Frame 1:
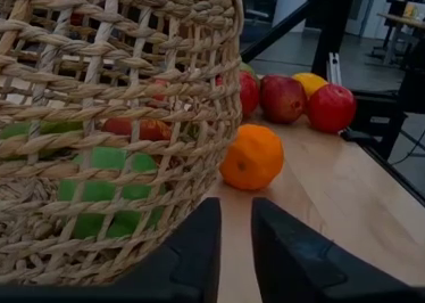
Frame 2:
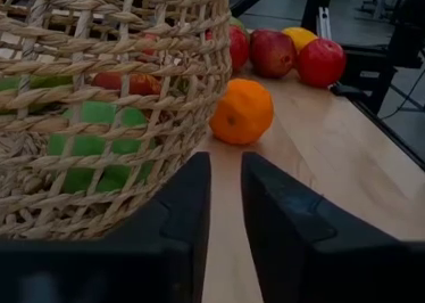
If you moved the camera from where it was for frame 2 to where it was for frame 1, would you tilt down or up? up
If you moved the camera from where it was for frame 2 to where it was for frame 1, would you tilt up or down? up
